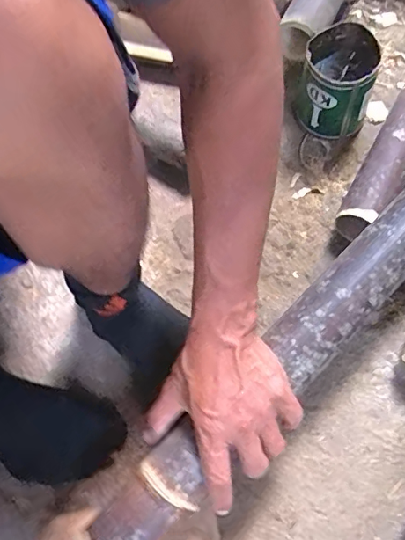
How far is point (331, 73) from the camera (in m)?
0.636
